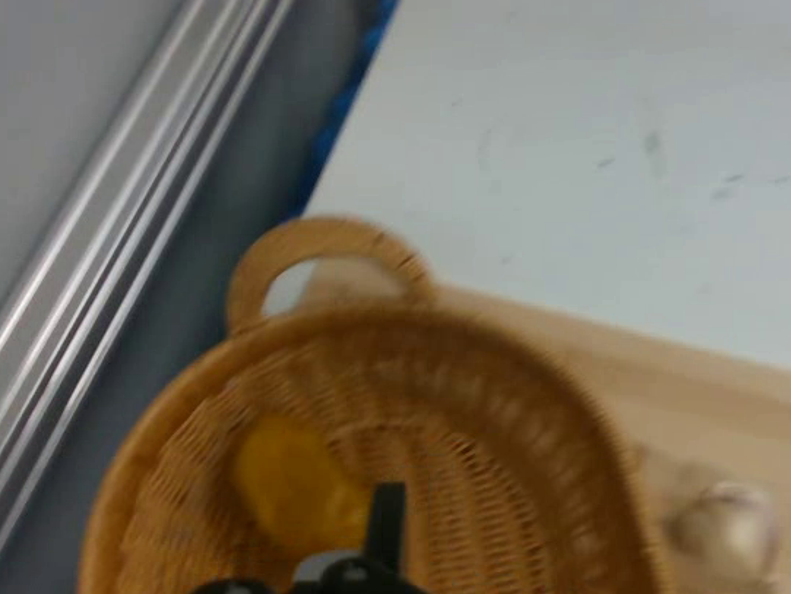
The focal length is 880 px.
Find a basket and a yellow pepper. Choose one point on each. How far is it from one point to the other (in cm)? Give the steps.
Basket: at (496, 423), depth ~ 46.2 cm
Yellow pepper: at (291, 485), depth ~ 42.3 cm
Offset in the image plane ~ 10.3 cm
Depth offset = 46.2 - 42.3 = 3.9 cm
Distance = sqrt(offset in the image plane**2 + depth offset**2) = sqrt(10.3**2 + 3.9**2) = 11.0 cm
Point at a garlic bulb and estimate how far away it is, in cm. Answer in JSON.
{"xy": [723, 533], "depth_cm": 44.0}
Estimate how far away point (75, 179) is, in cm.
47.6
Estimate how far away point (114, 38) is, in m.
0.48
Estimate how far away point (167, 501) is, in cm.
42.6
